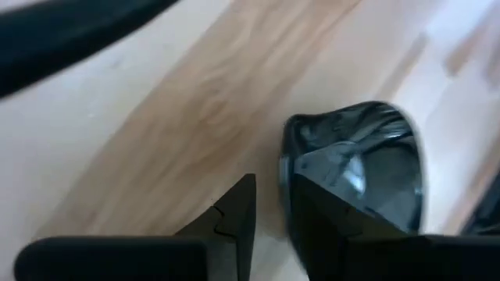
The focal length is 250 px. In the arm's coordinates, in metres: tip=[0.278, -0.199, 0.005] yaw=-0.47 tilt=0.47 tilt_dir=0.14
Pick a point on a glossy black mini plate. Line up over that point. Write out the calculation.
Glossy black mini plate: at (359, 159)
Where the gripper would land: (275, 187)
Error right in the image ≈ 0.040 m
Error up in the image ≈ 0.010 m
Image right, in the arm's axes = (cos(yaw), sin(yaw)) = (cos(-0.47), sin(-0.47)) = (0.892, -0.453)
Image up, in the arm's axes = (-sin(yaw), cos(yaw)) = (0.453, 0.892)
Move = error right × image right + error up × image up = 0.040 × (0.892, -0.453) + 0.010 × (0.453, 0.892) = (0.040, -0.009) m
Goal = tip + move = (0.278, -0.199) + (0.040, -0.009) = (0.318, -0.208) m
Distance to move = √(0.040² + (-0.009)²) = 0.041 m
Lined up to begin with (within 0.02 m)? 0.041 ≥ 0.02, so no
